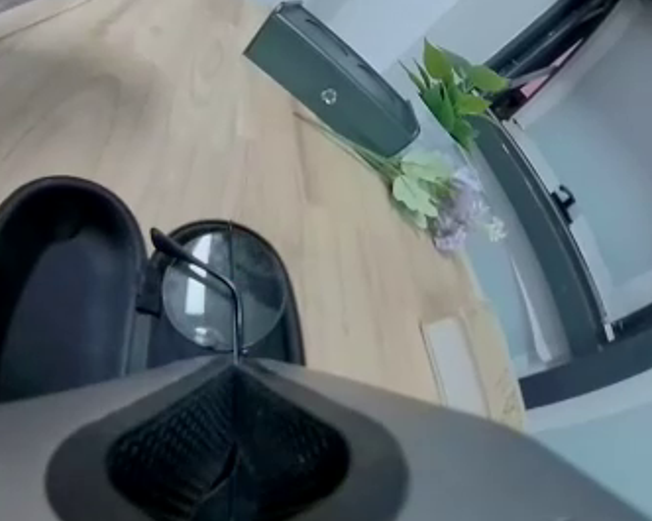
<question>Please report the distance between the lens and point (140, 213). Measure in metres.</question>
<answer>about 0.146 metres</answer>
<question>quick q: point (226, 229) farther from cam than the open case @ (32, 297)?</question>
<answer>yep</answer>
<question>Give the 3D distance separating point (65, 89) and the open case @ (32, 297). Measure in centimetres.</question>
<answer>about 15.1 centimetres</answer>
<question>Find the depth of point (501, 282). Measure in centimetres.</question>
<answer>about 81.8 centimetres</answer>
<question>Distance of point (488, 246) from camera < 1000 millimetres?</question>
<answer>yep</answer>
